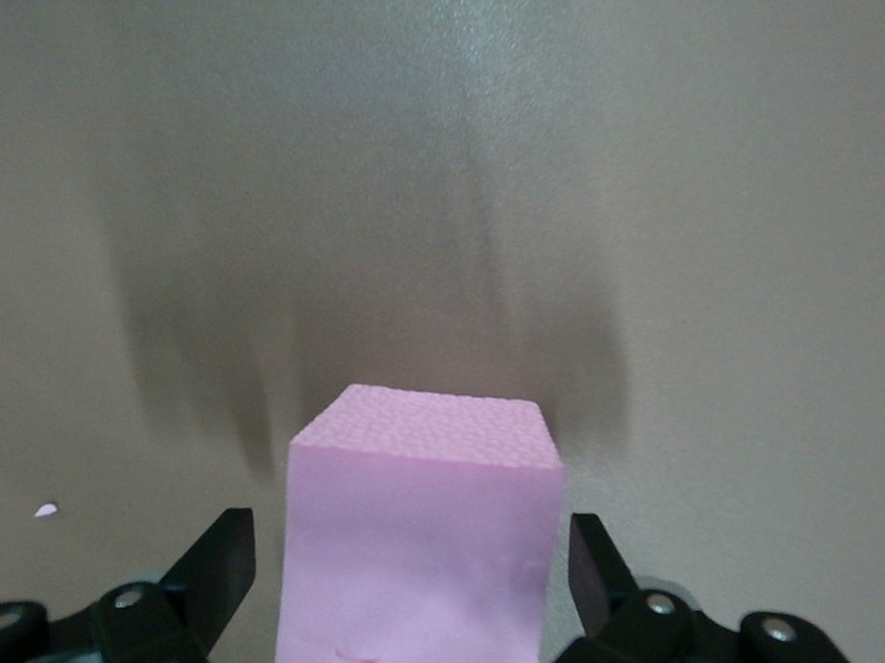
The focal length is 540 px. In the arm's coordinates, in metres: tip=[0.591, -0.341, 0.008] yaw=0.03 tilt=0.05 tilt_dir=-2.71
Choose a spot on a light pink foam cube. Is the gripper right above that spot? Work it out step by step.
Light pink foam cube: pixel (425, 496)
Going straight down, the gripper lands at: (413, 539)
Offset right in the image: about 0.008 m
Offset up in the image: about 0.033 m
Image right, in the arm's axes = (cos(yaw), sin(yaw)) = (cos(0.03), sin(0.03)) = (1.000, 0.030)
Image up, in the arm's axes = (-sin(yaw), cos(yaw)) = (-0.030, 1.000)
Move = offset right * image right + offset up * image up = 0.008 * (1.000, 0.030) + 0.033 * (-0.030, 1.000) = (0.007, 0.033) m
New position = tip + move = (0.591, -0.341) + (0.007, 0.033) = (0.598, -0.308) m
Distance to move = sqrt(0.007^2 + 0.033^2) = 0.034 m
Lined up (within 0.02 m)? 0.034 >= 0.02, so no
